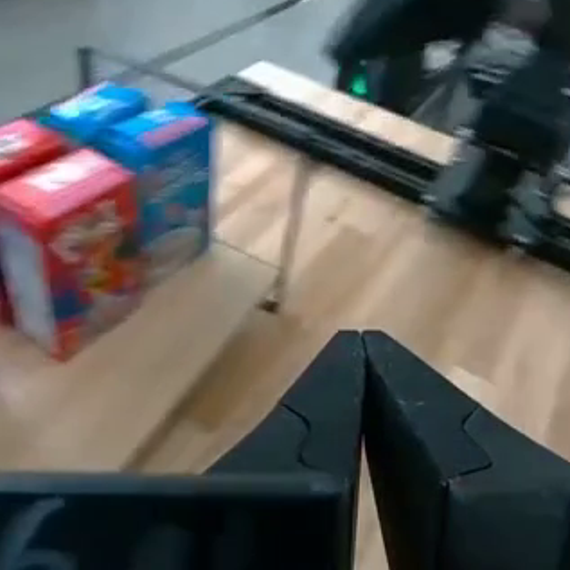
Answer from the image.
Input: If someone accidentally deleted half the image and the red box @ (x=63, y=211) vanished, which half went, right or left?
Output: left
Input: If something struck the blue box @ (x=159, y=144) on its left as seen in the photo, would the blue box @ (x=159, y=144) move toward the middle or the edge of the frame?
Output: the middle
